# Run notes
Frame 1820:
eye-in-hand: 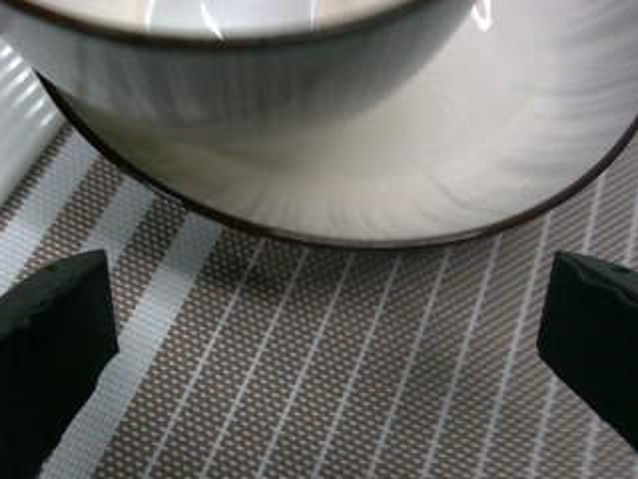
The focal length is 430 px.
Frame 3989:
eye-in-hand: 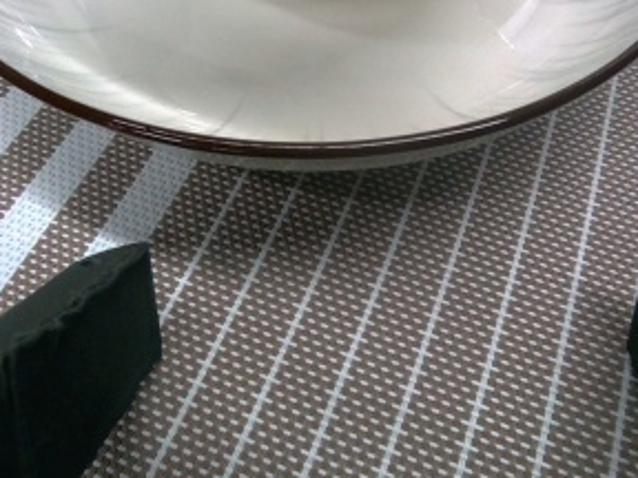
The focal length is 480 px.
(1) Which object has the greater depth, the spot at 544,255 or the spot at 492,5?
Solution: For the spot at 544,255 versus the spot at 492,5, the deeper object is the spot at 492,5.
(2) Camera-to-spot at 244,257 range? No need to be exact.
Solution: The spot at 244,257 appears at a camera distance of 104 mm.
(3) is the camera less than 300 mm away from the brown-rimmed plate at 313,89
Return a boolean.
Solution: true
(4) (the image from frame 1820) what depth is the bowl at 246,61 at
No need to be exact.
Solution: The depth of the bowl at 246,61 is 60 mm.
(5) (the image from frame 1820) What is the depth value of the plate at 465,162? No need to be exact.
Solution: Measured from the camera, the plate at 465,162 is 129 mm away.
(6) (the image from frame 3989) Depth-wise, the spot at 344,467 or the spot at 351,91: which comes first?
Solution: Of the spot at 344,467 and the spot at 351,91, the camera is closer to the spot at 344,467.
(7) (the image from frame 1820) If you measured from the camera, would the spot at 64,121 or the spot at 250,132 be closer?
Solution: Weighing the spot at 64,121 against the spot at 250,132 for camera distance, the nearer is the spot at 250,132.
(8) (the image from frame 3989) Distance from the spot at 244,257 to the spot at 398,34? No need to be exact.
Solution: A straight line from the spot at 398,34 to the spot at 244,257 would be 68 mm long.
